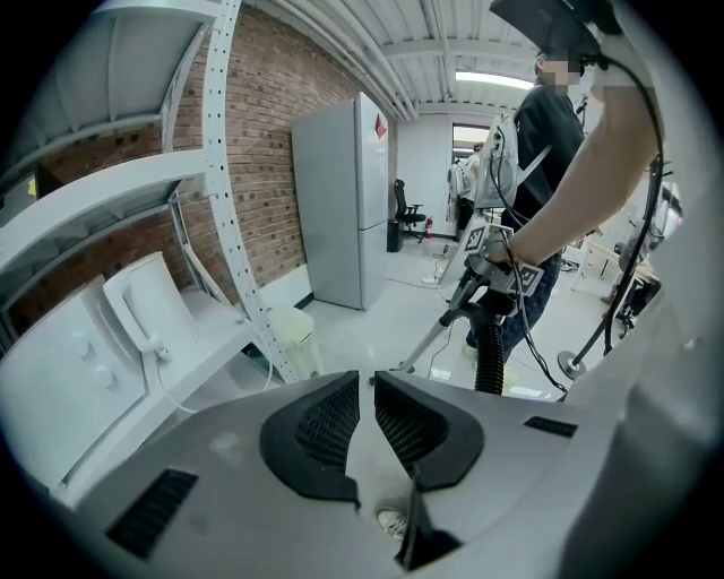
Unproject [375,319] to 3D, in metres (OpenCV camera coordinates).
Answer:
(0.069, 0.248, 1.355)

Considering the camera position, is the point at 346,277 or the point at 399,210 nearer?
the point at 346,277

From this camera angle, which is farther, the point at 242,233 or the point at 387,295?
the point at 387,295

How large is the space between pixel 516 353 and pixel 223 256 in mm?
1611

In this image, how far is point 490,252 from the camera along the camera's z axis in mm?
273

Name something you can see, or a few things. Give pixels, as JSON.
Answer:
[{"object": "hose", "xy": [490, 357]}]

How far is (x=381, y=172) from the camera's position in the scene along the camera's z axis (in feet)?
3.708

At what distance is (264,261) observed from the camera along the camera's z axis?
1.105 meters

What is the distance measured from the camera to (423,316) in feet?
4.514

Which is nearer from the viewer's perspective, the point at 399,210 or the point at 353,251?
the point at 353,251

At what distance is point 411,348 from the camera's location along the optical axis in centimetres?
108.8

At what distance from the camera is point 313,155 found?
3.089ft

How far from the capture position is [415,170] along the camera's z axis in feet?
10.713

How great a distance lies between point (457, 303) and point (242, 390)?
0.940 metres

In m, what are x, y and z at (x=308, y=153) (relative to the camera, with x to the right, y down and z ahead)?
(-0.392, -0.917, 0.944)

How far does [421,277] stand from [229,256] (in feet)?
6.243

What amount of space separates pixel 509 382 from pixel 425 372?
0.531m

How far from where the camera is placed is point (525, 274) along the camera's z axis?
0.213 meters
